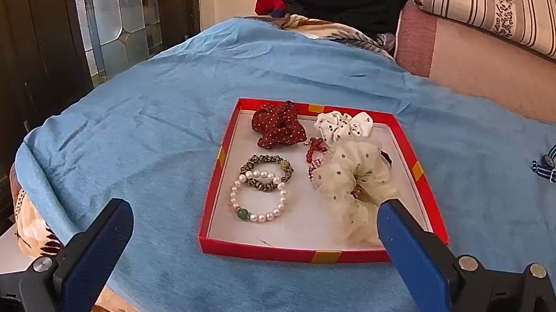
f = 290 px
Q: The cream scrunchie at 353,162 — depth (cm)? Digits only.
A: 30
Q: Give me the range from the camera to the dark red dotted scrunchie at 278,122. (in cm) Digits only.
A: 41
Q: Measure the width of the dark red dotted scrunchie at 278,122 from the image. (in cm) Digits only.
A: 6
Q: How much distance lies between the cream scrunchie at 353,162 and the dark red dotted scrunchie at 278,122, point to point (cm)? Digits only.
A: 14
